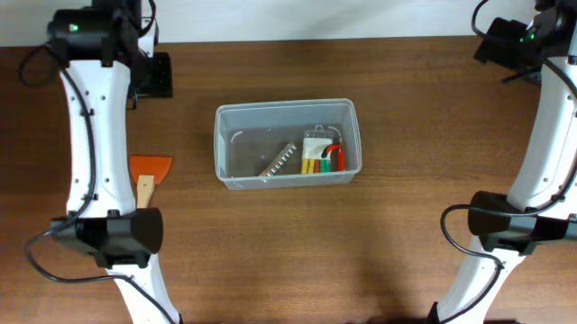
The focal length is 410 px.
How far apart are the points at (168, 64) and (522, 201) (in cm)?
53.1
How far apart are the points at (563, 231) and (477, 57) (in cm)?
29.3
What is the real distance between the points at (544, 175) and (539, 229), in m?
0.104
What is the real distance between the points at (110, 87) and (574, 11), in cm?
50.7
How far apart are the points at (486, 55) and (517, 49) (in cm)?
6.1
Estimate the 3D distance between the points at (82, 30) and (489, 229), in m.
0.543
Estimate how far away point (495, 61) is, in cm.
61.8
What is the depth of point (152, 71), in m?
0.627
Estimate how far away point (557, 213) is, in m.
0.469
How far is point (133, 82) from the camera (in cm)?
59.6
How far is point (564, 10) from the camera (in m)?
0.440
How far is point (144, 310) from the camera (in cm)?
61.0
